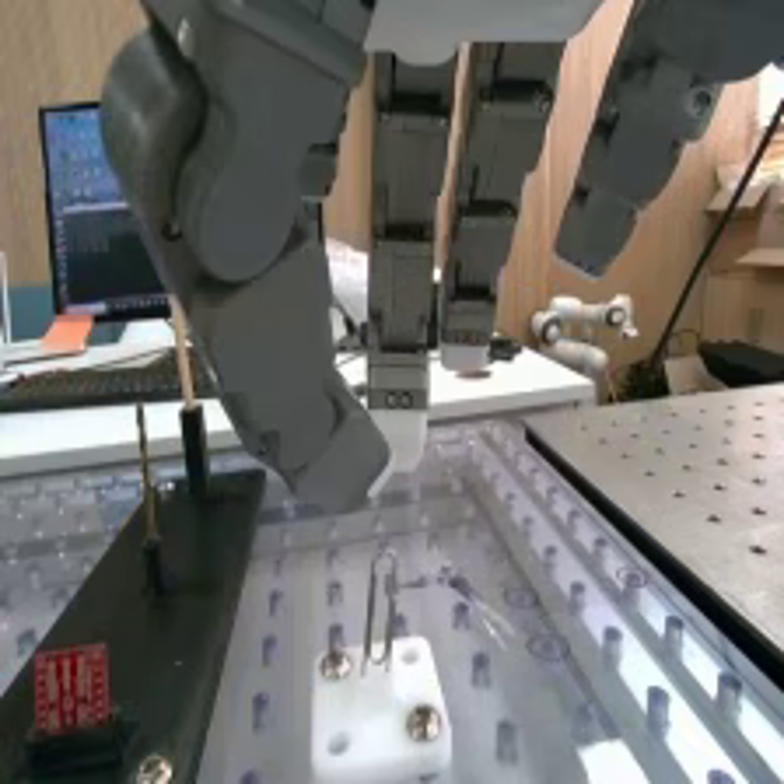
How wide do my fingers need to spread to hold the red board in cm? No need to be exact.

2 cm

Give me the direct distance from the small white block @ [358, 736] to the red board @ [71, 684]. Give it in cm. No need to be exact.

8 cm

